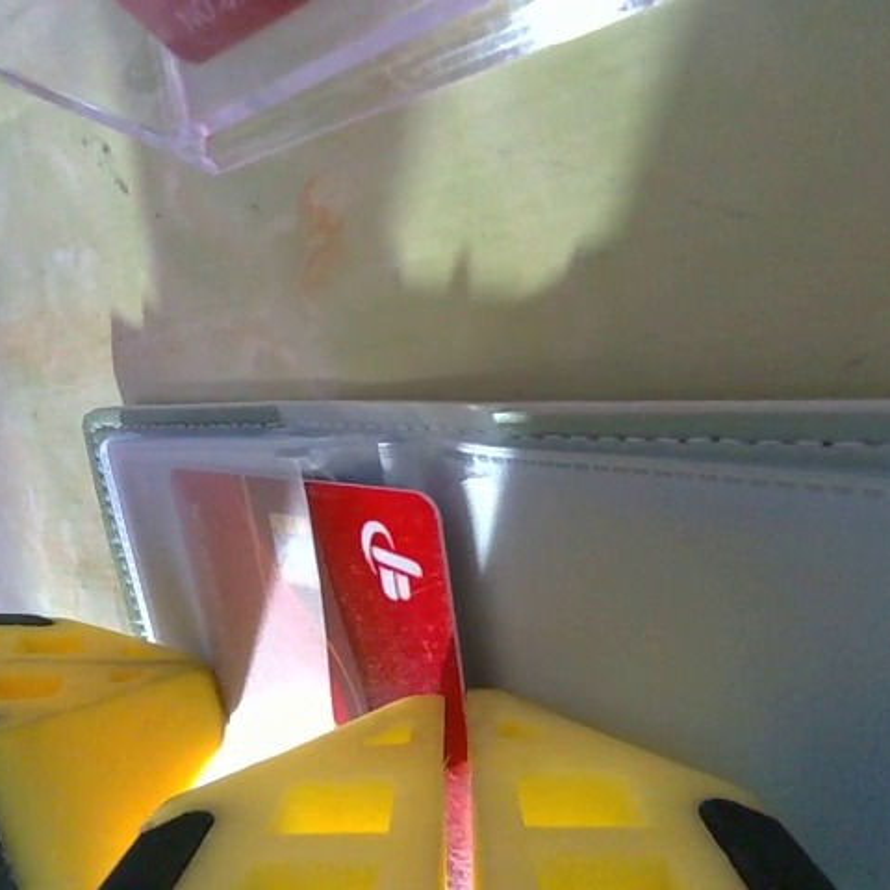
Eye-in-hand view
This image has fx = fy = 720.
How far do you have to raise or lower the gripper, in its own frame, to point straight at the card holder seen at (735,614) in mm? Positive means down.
-28

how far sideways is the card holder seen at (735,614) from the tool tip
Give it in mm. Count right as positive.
+26

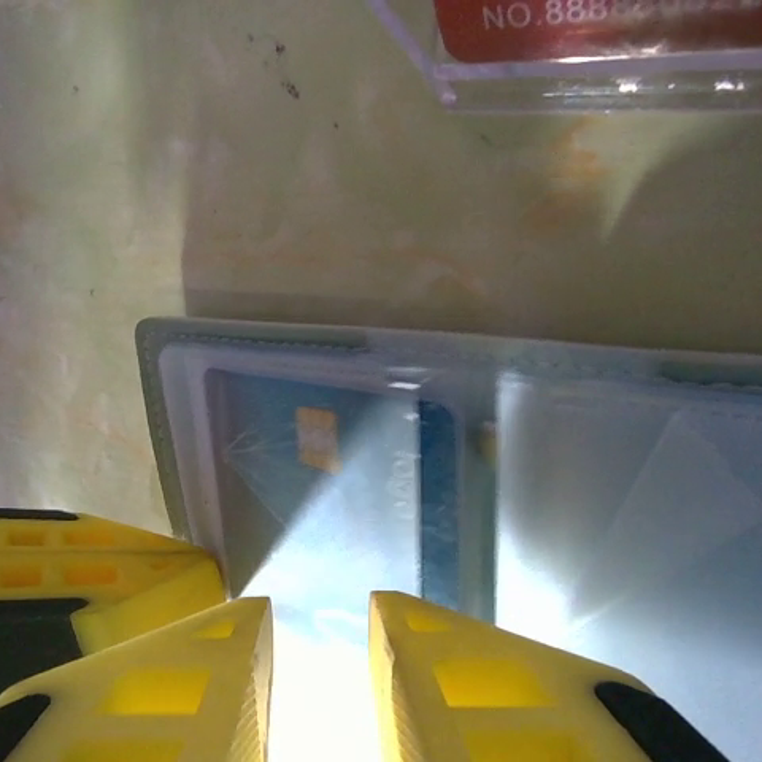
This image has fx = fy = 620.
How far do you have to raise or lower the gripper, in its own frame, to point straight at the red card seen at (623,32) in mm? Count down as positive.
-79

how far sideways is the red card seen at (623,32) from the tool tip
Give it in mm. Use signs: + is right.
+31

